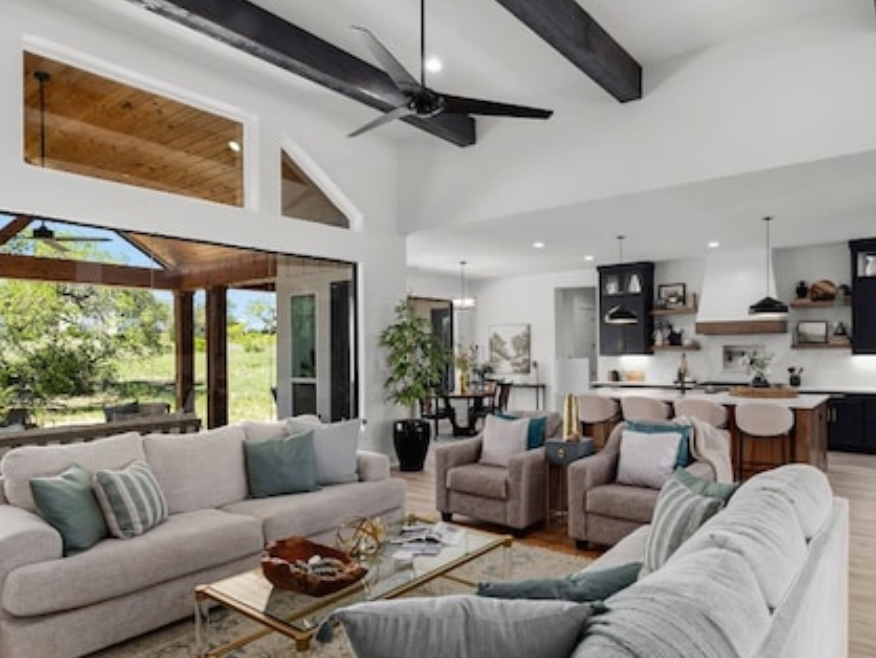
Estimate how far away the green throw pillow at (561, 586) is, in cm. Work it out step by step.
Endpoints: (476, 594), (641, 572)
Real size ~ 38.8 cm
Size in the image = sqrt((641 - 476)**2 + (594 - 572)**2) = 166 px
Focal length ~ 610 px
Depth = focal length * real size / size in the image = 610 * 38.8 / 166 = 142.6 cm
